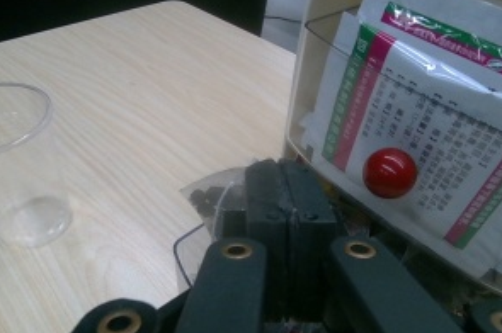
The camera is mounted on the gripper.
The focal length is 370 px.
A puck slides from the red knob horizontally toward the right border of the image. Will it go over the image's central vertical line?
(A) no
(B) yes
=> A
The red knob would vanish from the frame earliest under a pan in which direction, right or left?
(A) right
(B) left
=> B
